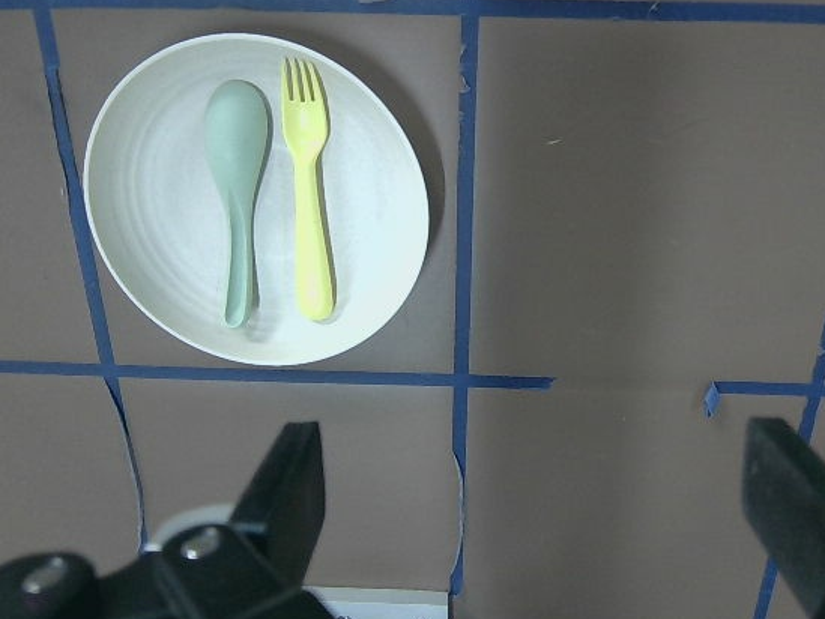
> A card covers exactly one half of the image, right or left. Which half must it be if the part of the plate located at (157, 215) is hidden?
left
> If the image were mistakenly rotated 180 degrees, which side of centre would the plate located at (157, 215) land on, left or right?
right
